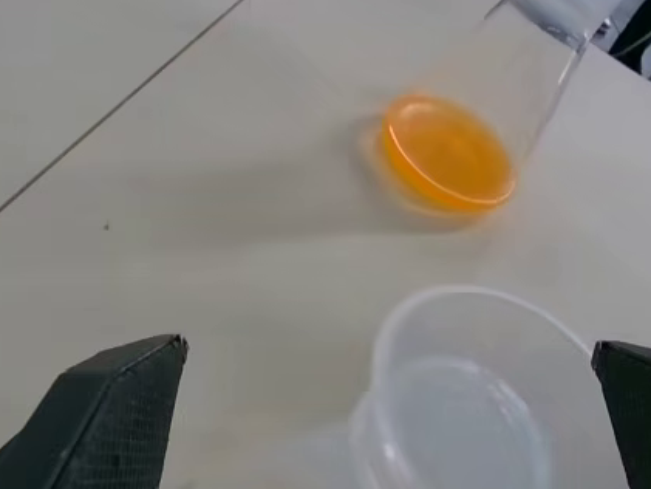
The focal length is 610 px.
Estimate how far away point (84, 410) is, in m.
0.067
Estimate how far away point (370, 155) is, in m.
0.362
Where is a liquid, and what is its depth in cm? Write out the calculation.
Position in the image: (446, 153)
Edge pixels: (390, 108), (502, 203)
Apparent size = √((502 − 390)² + (203 − 108)²) = 147 px
Actual size ≈ 9.3 cm
Depth = focal length × actual size / apparent size = 610 × 9.3 / 147 = 38.6 cm
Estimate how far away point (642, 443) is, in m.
0.087
